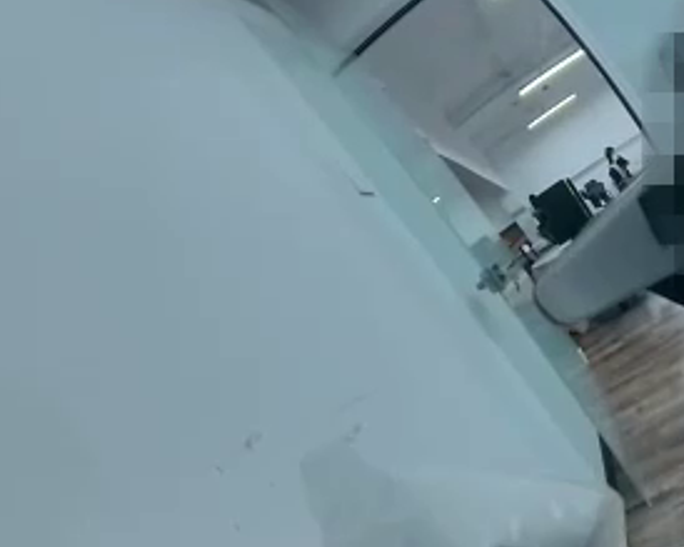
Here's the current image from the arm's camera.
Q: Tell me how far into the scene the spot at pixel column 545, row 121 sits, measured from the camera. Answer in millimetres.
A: 4677 mm
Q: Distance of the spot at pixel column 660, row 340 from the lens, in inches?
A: 60.5 in
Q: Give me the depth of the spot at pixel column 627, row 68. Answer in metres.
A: 1.278 m
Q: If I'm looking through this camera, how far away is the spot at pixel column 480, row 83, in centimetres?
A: 465.5 cm
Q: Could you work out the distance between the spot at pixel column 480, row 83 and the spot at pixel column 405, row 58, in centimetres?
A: 129.4 cm
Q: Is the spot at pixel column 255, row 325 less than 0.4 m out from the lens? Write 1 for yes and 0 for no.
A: 0
